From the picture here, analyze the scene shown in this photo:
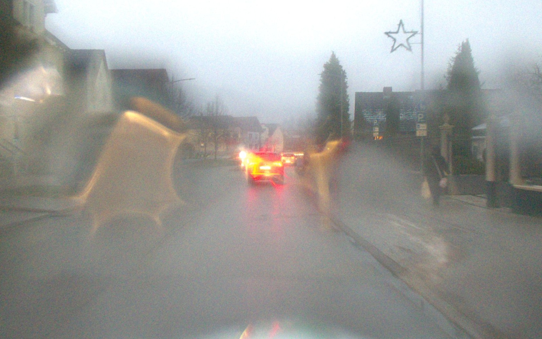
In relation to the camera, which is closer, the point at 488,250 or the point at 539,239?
the point at 488,250

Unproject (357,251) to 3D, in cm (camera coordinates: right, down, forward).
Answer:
(141, 127, 926)

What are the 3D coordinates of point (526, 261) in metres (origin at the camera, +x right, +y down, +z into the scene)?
(3.50, 1.20, 7.85)

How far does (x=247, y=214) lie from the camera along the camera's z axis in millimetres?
15021

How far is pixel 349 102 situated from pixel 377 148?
95.1ft

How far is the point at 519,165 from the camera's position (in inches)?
554

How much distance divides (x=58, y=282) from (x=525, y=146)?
11.4 meters

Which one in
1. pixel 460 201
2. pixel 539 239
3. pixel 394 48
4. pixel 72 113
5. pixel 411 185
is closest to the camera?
pixel 539 239

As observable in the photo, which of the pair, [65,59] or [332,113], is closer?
[65,59]

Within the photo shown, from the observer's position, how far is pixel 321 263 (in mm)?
8254

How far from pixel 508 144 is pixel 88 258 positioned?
1131 centimetres

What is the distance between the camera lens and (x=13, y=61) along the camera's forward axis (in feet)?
68.1

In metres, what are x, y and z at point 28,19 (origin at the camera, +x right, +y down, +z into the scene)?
(-15.52, -9.13, 35.46)

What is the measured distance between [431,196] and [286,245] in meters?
8.38

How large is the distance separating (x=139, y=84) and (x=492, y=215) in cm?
5618

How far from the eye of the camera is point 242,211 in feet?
50.8

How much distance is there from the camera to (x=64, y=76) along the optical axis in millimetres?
41233

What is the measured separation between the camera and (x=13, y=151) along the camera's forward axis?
3076 cm

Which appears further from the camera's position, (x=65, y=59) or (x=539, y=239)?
(x=65, y=59)

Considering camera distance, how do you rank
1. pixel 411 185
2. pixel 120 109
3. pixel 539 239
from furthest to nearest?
1. pixel 120 109
2. pixel 411 185
3. pixel 539 239

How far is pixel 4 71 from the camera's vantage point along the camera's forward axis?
19145 mm

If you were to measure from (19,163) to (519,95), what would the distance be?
2628cm

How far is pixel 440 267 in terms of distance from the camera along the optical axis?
7570mm
